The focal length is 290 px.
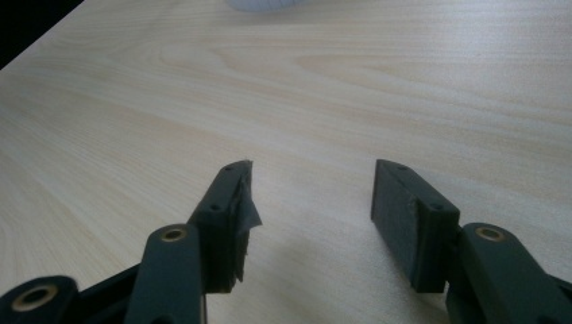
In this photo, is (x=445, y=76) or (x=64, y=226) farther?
(x=64, y=226)

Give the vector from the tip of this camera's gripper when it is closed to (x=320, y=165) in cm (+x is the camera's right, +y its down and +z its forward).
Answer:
(0.7, -0.5, 2.4)

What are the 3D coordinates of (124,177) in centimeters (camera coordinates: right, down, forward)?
(-10.1, 1.0, 18.4)

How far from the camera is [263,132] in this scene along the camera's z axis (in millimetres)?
162

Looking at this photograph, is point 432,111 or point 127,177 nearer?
point 432,111

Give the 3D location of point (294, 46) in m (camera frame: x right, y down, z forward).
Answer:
(0.006, -0.077, 0.196)

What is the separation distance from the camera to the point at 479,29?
0.482ft

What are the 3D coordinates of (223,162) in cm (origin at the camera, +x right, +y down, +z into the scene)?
(-3.4, 0.1, 16.0)

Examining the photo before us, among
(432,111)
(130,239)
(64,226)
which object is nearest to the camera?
(432,111)

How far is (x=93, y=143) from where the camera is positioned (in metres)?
0.221

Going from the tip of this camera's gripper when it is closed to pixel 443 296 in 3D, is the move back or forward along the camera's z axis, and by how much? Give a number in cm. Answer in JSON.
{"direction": "back", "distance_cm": 2.9}

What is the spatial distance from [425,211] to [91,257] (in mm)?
168

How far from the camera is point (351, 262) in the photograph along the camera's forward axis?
0.108 metres

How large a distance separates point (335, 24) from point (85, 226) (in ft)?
0.652

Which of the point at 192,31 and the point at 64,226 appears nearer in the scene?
the point at 64,226

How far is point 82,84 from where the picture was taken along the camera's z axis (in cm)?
29.2

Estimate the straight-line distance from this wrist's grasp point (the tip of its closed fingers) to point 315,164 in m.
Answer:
0.027

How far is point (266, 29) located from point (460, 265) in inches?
8.15

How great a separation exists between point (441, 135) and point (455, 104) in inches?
0.70

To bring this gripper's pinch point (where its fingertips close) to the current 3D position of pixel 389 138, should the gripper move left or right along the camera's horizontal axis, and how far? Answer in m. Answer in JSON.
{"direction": "right", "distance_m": 0.038}

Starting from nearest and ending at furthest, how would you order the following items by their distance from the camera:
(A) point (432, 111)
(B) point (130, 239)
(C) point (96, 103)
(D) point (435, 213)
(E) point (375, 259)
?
(D) point (435, 213) → (E) point (375, 259) → (A) point (432, 111) → (B) point (130, 239) → (C) point (96, 103)

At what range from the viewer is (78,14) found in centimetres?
44.9

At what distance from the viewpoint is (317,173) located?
0.442 ft

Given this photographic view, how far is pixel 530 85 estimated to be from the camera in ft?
0.397

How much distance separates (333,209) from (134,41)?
29.6 cm

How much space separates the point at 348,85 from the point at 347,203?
70 mm

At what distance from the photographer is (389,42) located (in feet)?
0.542
